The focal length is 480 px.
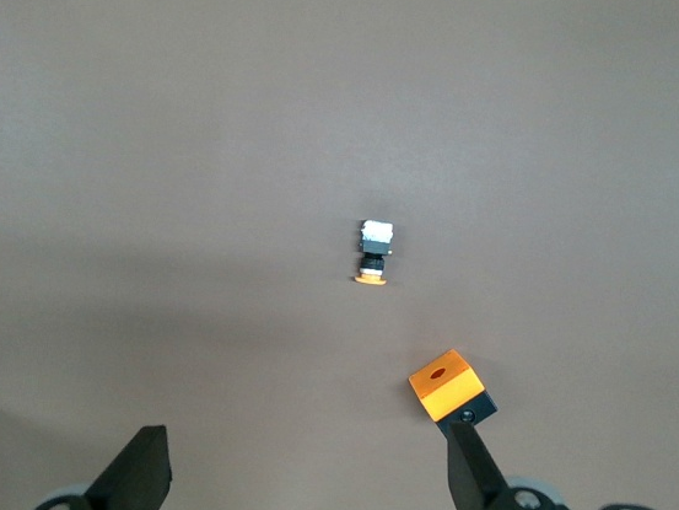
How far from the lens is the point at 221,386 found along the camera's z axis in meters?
0.614

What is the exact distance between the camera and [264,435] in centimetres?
62.6

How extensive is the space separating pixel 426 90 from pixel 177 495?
0.619 metres

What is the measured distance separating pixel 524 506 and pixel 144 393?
1.966 feet

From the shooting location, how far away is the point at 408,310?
618mm

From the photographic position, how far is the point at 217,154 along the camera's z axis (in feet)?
1.906

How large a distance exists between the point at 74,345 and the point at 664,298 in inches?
30.60

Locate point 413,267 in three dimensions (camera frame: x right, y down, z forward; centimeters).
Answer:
(9.4, 1.6, 61.1)

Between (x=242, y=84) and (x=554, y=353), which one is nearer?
(x=242, y=84)

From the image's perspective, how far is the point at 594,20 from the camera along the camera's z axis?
0.589 m

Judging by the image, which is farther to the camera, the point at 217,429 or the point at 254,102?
the point at 217,429

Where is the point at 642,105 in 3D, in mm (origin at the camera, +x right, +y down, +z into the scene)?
(388, -192, 604)

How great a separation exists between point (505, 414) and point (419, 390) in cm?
15.1

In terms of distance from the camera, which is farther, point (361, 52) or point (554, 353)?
point (554, 353)

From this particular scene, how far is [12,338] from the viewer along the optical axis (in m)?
0.590

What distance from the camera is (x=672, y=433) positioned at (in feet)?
2.158

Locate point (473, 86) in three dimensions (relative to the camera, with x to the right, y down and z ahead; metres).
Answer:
(0.166, -0.209, 0.589)

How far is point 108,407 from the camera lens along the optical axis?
0.608m

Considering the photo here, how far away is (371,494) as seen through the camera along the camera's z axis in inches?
25.42

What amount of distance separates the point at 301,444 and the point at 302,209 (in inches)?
12.26

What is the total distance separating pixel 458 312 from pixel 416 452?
0.658 ft
